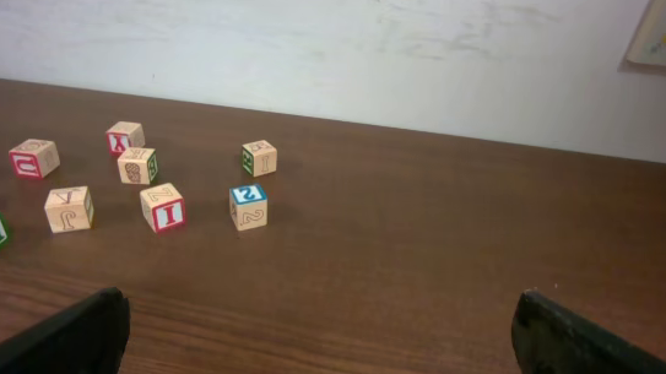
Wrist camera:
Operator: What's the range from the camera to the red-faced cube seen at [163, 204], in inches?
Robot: 14.2 in.
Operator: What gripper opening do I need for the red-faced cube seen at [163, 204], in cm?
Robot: 3.5 cm.
